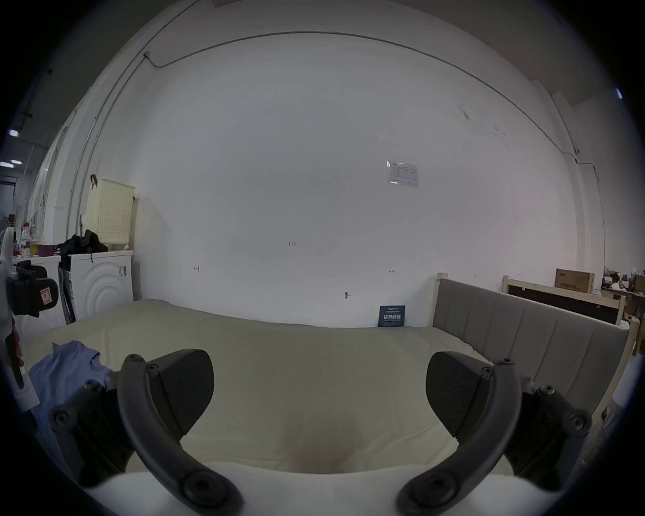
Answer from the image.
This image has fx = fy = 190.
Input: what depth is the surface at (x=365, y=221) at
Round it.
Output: 111 cm
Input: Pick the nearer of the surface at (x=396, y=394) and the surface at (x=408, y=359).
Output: The surface at (x=396, y=394)
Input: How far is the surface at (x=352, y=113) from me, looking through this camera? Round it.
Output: 107 cm
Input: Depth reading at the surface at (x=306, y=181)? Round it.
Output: 109 cm
